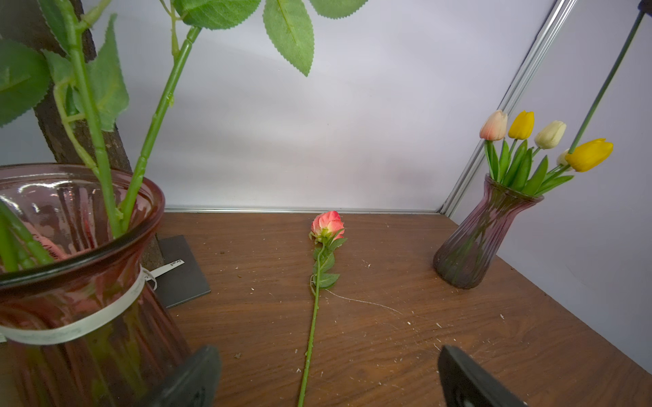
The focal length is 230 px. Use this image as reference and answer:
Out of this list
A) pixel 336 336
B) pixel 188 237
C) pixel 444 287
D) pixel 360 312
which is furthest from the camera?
pixel 444 287

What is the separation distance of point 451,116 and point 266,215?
22.95 inches

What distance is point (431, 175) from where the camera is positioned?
75.5 cm

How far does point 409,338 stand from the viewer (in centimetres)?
36.3

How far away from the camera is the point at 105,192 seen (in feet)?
0.408

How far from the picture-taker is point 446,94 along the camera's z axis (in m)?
0.615

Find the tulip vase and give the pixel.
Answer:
(483, 239)

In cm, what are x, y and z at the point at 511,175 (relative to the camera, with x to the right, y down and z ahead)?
(34.3, -7.8, 42.3)

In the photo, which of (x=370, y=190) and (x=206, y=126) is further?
(x=370, y=190)

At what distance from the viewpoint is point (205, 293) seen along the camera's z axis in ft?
1.108

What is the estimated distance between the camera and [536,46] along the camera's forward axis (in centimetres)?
62.1

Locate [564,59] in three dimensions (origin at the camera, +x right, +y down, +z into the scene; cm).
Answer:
(60.8, -38.8, 58.5)

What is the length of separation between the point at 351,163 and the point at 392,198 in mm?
210

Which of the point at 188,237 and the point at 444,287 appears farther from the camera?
the point at 444,287

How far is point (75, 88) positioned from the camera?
0.113 m

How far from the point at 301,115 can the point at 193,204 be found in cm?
30.4

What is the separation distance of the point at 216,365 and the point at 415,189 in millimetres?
766

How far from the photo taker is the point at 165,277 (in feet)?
1.113
